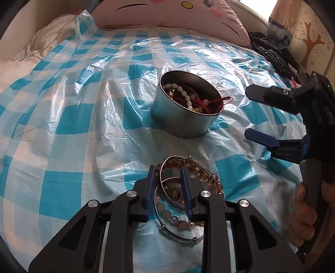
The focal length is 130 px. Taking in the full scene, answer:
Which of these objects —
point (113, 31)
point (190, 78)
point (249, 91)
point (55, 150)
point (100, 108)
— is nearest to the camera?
point (249, 91)

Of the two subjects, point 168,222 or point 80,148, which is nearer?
point 168,222

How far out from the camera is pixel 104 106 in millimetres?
167

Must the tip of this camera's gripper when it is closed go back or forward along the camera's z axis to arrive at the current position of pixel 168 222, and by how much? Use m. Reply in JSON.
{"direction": "back", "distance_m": 0.034}

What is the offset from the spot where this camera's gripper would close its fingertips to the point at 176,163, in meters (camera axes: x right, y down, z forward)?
(0.011, -0.005, 0.011)

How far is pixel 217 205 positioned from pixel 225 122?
171mm

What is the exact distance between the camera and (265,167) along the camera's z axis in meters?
0.163

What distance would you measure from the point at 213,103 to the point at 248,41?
3.147ft

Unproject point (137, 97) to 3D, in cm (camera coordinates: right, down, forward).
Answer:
(-4.6, -6.1, 19.3)

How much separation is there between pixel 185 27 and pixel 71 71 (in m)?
0.721

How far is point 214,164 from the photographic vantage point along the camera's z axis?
6.05 inches

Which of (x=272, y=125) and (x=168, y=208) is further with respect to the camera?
(x=272, y=125)

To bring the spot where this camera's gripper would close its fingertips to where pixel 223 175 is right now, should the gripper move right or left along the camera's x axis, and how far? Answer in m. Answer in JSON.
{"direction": "right", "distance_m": 0.071}

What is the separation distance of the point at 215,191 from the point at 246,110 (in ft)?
0.588

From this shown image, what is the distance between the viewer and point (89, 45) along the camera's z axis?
34.2 cm

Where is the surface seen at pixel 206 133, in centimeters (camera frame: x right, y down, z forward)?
(6.0, -0.5, 18.6)

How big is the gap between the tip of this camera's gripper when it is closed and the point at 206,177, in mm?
47

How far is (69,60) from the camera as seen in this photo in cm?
25.7

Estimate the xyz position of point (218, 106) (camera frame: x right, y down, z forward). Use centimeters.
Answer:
(7.7, -4.4, 17.5)

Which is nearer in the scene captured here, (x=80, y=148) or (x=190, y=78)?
(x=80, y=148)

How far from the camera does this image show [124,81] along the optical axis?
0.677 feet

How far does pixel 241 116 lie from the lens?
213 mm

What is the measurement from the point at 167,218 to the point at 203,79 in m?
0.203

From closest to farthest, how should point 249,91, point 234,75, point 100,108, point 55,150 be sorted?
1. point 249,91
2. point 55,150
3. point 100,108
4. point 234,75

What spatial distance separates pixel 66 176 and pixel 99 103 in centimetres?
11.4

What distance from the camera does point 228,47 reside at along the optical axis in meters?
0.562

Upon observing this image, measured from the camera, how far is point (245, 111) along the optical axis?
0.220 m
